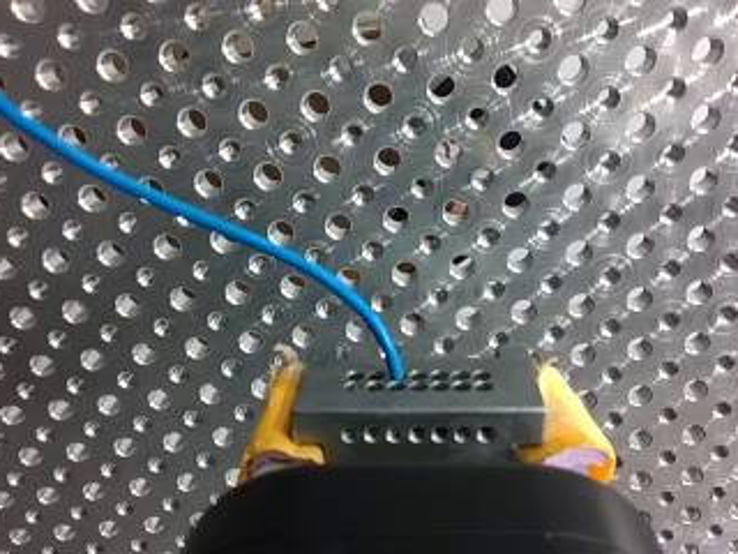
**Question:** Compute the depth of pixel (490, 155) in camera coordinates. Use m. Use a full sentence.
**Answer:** The camera's distance to pixel (490, 155) comes out to 0.224 m.

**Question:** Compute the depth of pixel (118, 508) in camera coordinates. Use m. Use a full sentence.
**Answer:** The camera's distance to pixel (118, 508) comes out to 0.297 m.

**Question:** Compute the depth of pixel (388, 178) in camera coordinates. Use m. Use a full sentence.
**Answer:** The camera's distance to pixel (388, 178) comes out to 0.230 m.

